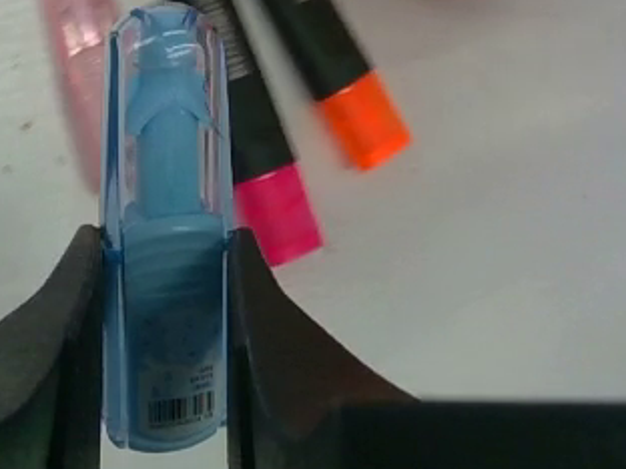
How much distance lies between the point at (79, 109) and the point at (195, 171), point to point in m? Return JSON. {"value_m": 0.130}
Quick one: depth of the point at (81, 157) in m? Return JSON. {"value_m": 0.254}
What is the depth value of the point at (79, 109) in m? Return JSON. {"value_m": 0.247}
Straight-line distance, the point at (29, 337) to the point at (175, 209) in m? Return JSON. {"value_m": 0.047}
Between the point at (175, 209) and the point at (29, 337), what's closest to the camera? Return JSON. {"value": "point at (29, 337)"}
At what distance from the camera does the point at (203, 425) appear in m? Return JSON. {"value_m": 0.148}
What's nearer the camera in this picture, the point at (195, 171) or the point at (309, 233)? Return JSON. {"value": "point at (195, 171)"}
